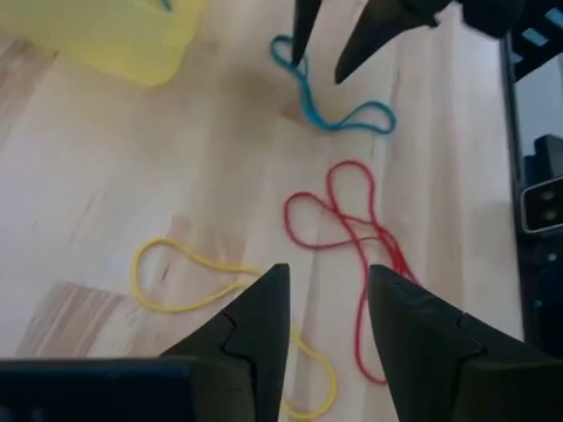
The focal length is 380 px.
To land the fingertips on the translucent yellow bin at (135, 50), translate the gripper 4 inches to the left, 3 inches up and 6 inches forward.
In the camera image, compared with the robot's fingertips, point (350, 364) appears lower.
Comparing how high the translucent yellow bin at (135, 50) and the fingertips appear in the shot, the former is higher.
